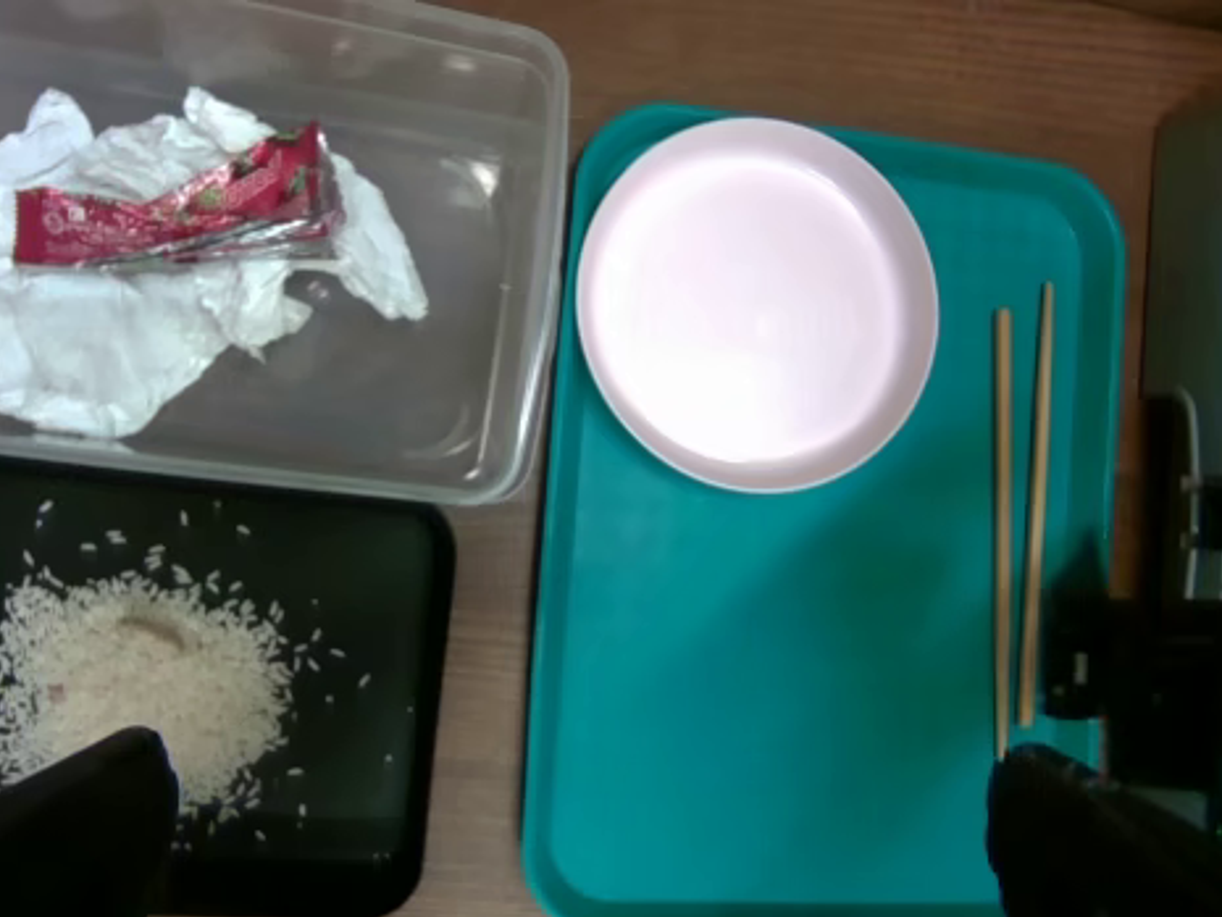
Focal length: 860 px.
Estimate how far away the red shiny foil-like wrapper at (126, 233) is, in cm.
34.9
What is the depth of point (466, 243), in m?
0.420
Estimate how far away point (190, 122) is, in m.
0.379
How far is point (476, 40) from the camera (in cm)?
32.7
